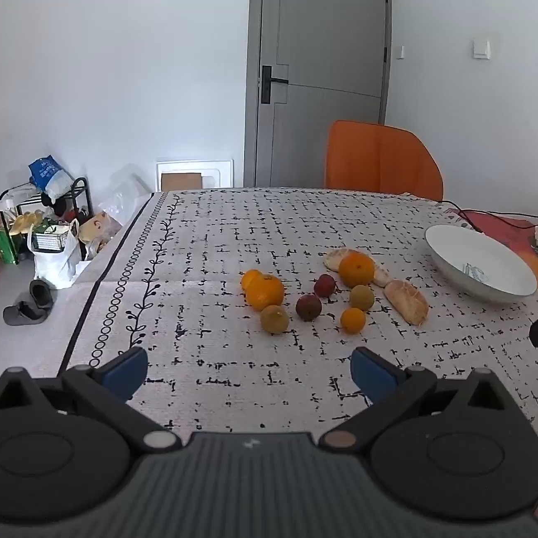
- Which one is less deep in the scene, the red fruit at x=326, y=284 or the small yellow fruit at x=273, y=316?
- the small yellow fruit
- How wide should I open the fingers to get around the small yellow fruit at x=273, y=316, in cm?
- 2.6 cm
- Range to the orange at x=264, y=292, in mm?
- 303 mm
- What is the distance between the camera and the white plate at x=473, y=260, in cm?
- 41.5 cm
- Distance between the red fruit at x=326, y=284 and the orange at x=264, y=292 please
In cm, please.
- 7.5 cm
